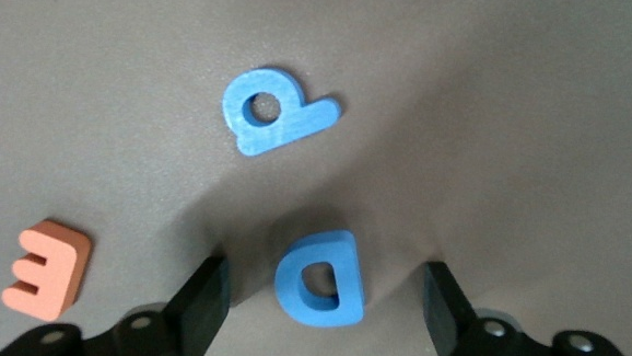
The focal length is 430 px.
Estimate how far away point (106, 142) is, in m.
0.141
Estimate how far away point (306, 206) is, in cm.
14.4
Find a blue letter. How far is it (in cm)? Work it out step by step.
Location: (326, 247)
Edge pixels: (311, 236), (324, 326)
Size in the image = √((324 − 311)² + (326 − 236)²) = 91 px
Physical size ≈ 3.2 cm
Distance = focal length × physical size / size in the image = 430 × 3.2 / 91 = 15.1 cm
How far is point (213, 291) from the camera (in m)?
0.138
